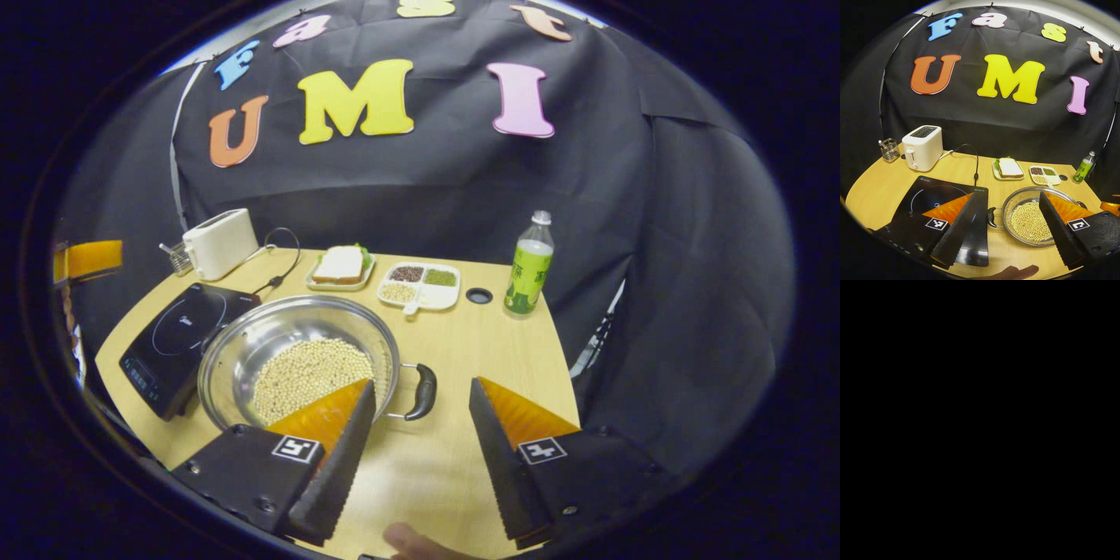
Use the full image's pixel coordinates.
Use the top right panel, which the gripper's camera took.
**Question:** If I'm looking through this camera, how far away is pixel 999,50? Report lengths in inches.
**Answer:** 20 inches

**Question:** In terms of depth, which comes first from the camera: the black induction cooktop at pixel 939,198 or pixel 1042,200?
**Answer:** Pixel 1042,200

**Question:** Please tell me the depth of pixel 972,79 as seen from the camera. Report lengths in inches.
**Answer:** 23 inches

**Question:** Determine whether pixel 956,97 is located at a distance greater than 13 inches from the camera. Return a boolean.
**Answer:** True

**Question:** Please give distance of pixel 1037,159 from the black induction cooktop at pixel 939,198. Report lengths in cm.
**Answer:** 63 centimeters

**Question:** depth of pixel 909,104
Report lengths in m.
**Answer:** 0.67 meters

